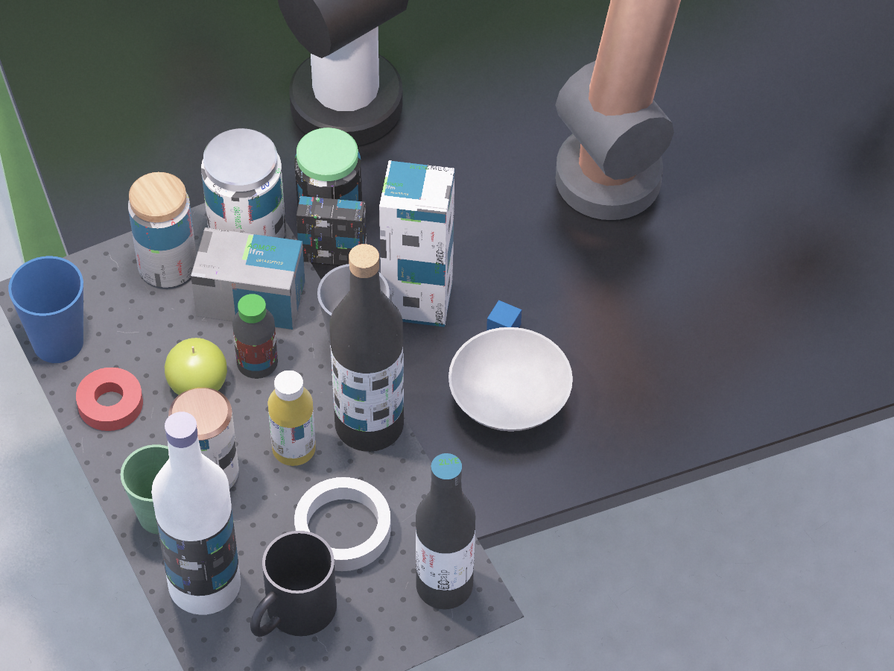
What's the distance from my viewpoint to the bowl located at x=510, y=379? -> 2.62 m.
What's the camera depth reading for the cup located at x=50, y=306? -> 2.64 m.
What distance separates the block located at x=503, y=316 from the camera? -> 2.64 m.
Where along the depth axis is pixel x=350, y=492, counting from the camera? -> 2.52 m.
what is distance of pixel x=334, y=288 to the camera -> 2.61 m.
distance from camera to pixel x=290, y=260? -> 2.62 m.
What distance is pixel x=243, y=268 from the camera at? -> 2.61 m.
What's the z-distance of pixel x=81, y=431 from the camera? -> 2.58 m.
